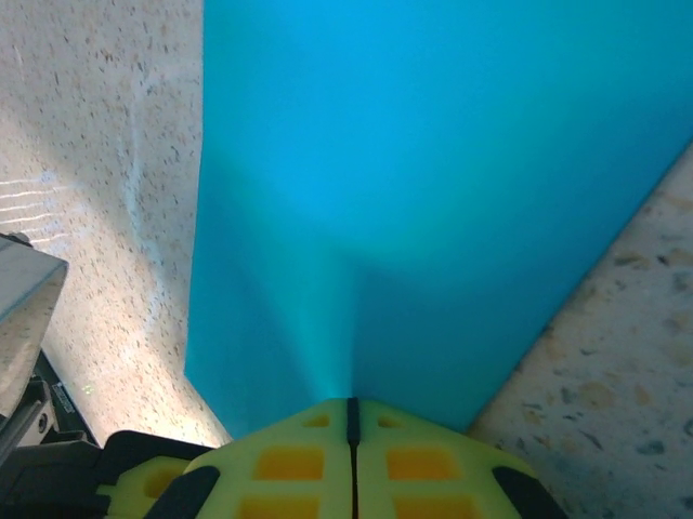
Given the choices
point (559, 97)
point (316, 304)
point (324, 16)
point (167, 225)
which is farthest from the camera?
point (167, 225)

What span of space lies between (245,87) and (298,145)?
0.071ft

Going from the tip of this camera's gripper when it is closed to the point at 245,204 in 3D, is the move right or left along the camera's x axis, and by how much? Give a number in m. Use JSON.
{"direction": "left", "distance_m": 0.028}

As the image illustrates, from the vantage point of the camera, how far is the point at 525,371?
0.220ft

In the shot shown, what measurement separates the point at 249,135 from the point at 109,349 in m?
0.205

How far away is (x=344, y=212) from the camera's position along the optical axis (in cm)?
8.5

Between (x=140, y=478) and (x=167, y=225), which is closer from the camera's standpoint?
(x=140, y=478)

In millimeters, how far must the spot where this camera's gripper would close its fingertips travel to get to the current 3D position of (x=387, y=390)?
11

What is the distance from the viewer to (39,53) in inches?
7.59

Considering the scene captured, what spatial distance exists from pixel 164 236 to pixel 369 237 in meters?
0.098

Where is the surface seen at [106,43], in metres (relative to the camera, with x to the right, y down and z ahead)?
(-0.081, -0.074, 0.141)

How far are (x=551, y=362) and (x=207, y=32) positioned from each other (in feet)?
0.338

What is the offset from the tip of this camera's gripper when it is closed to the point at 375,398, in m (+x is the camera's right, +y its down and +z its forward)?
(0.005, -0.005, 0.001)

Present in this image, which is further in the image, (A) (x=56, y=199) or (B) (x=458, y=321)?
(A) (x=56, y=199)

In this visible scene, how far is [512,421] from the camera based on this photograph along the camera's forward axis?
0.234 feet

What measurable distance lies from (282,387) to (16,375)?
64mm

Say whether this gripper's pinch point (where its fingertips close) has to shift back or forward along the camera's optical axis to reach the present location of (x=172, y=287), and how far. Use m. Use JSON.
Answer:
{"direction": "forward", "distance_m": 0.064}

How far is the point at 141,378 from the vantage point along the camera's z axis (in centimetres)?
21.7

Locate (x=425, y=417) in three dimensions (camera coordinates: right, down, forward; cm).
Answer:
(1.5, 3.1, 8.4)

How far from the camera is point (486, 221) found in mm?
65

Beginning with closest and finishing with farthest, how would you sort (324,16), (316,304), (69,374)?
(324,16) → (316,304) → (69,374)

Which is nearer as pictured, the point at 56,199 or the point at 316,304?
the point at 316,304

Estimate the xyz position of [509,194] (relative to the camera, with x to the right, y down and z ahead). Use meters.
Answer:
(0.023, -0.010, 0.061)

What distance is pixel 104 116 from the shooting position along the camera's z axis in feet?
0.521

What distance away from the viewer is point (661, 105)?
1.85 inches

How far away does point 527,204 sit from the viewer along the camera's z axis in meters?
0.060

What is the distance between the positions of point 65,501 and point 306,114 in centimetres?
10.4
